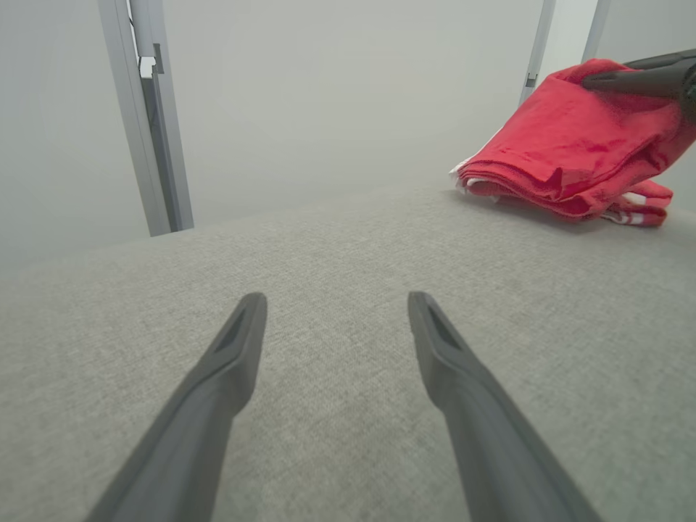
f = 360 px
Q1. How far from the camera would you say pixel column 18, row 78 is?
A1. 0.38 m

Q2. Let me know the depth of pixel column 659, row 120.
A2. 0.27 m

Q3. Depth to the garment at pixel column 576, row 153, please.
A3. 0.29 m

